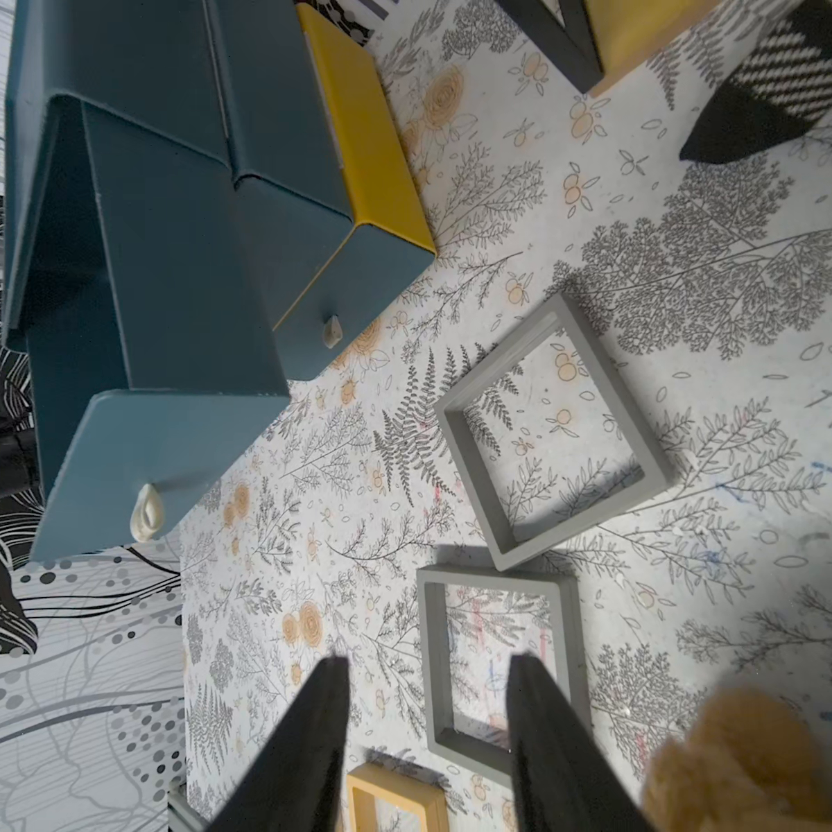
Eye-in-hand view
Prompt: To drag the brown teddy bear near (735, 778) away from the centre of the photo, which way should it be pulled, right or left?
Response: right

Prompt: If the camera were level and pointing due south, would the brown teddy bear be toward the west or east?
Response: west

